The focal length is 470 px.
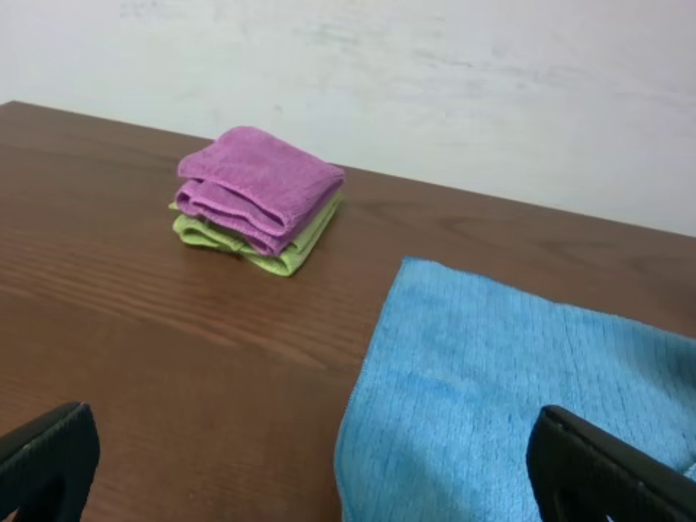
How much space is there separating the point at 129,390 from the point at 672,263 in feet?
1.841

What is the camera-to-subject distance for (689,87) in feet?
1.808

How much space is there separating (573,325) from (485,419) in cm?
15.1

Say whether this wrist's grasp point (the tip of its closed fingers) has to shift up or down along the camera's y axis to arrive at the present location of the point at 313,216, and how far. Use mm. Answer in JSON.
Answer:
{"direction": "up", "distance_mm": 74}

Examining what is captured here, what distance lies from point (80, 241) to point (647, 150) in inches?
24.82

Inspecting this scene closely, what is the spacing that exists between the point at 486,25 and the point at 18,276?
0.539 metres

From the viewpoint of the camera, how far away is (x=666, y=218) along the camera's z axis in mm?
622

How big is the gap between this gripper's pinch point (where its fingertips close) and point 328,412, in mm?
208

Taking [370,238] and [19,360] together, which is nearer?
[19,360]

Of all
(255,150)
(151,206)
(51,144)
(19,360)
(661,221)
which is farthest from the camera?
(661,221)

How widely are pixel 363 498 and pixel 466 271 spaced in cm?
25.9

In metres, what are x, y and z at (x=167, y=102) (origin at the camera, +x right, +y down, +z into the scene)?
(-0.255, -0.224, 0.643)

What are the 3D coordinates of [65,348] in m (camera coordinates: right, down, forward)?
(-0.187, 0.058, 0.296)

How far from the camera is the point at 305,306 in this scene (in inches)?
14.70

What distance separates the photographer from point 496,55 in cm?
56.1

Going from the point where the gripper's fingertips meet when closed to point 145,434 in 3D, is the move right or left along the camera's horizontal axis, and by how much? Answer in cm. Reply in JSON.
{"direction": "left", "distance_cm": 10.6}

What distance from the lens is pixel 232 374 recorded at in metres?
0.304

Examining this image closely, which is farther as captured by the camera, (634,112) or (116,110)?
(116,110)

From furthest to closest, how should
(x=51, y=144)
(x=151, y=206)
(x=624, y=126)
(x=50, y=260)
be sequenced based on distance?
(x=624, y=126) > (x=51, y=144) > (x=151, y=206) > (x=50, y=260)

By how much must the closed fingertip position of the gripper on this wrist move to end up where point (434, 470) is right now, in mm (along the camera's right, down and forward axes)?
(57, 86, 178)

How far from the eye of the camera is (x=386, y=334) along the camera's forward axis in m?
0.362

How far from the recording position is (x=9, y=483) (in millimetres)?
65

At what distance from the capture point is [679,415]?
1.132 feet

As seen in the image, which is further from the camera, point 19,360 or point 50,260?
point 50,260

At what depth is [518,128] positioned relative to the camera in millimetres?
595

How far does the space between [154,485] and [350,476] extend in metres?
0.104

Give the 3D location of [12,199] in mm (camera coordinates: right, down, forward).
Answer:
(-325, -60, 428)
